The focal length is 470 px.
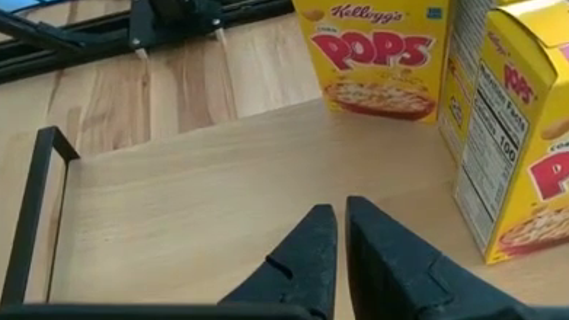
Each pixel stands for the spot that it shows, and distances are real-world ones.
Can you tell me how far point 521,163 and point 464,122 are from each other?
0.239 ft

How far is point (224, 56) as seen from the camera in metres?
0.60

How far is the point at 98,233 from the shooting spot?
28.4 cm

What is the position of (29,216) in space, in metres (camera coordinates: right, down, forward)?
(-0.136, 0.030, 0.257)

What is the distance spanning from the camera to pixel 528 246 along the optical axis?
22.7 centimetres

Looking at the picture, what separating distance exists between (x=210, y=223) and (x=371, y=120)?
0.396ft

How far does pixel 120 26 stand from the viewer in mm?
654

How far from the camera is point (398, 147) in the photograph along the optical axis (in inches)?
11.32

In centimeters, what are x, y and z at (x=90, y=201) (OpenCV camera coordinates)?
(-12.1, 2.6, 29.9)

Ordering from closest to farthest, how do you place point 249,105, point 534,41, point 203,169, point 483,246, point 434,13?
point 534,41
point 434,13
point 483,246
point 203,169
point 249,105

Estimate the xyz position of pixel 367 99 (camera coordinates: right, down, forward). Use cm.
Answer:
(5.1, -3.7, 28.8)

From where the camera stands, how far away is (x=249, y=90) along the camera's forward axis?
55.2 cm

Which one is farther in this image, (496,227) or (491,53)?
(496,227)

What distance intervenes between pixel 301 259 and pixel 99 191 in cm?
25.9

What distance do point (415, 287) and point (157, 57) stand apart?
0.60m

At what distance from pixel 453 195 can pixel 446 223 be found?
0.060 ft

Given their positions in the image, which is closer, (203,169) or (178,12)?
(203,169)

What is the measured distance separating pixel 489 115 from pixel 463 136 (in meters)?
0.06

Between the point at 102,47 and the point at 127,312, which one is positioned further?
the point at 102,47

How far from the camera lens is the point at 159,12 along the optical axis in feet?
1.99

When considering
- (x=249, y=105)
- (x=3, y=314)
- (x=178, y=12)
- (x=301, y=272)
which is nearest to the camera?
(x=3, y=314)

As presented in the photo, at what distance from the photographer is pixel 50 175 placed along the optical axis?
0.938ft

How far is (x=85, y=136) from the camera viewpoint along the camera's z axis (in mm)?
547
